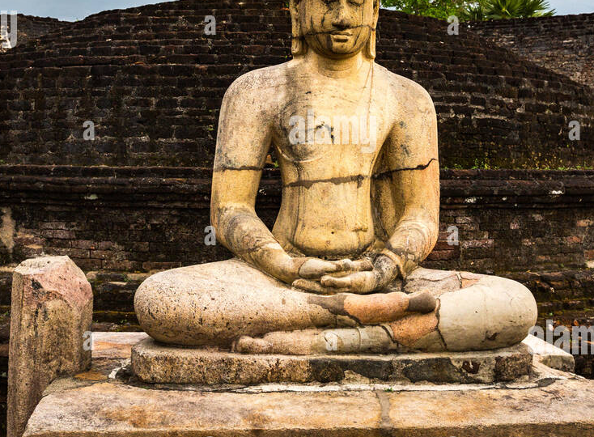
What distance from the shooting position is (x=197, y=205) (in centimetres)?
553

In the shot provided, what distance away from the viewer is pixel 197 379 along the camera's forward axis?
2.94 m

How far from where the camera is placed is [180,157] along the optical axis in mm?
6248

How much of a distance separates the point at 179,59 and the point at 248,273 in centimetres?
390

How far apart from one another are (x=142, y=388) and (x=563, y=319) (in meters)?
3.71

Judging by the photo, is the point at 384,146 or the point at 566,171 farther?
the point at 566,171

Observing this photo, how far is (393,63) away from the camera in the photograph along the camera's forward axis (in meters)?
6.71

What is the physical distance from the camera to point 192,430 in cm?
251

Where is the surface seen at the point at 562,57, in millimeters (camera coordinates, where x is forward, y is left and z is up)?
(15265, -6187, 3750)

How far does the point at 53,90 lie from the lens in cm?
660

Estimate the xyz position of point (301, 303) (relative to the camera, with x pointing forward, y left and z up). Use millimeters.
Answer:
(3021, -22, -369)

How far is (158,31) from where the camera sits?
22.8ft

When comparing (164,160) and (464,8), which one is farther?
(464,8)

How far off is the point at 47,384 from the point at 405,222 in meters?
1.80

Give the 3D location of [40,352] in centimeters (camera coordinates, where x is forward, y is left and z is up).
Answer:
(305, 111, -57)

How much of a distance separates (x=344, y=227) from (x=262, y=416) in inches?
43.0

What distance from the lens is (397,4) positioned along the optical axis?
2062 cm

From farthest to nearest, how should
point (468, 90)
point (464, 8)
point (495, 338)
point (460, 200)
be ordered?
point (464, 8) > point (468, 90) > point (460, 200) > point (495, 338)

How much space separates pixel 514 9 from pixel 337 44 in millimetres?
20586

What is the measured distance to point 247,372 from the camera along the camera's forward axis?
9.57ft

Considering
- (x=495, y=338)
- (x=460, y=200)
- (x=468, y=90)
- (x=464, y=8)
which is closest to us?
(x=495, y=338)

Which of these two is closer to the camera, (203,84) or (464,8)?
(203,84)

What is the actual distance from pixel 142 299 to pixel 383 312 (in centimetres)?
105
